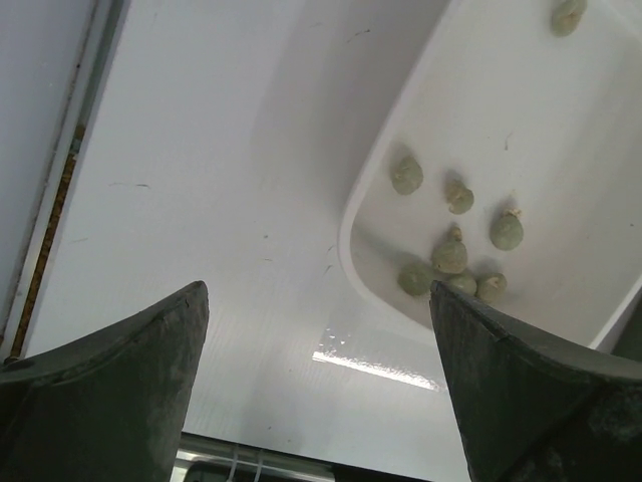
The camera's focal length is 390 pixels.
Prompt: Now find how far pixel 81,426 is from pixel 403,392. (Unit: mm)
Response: 395 mm

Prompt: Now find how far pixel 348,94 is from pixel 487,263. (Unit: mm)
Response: 217 mm

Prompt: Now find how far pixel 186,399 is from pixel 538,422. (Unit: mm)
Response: 101 mm

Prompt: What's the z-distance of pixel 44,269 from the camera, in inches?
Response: 13.0 in

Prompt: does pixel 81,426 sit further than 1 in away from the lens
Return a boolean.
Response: true

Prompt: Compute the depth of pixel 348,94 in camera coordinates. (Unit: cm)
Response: 33.8 cm

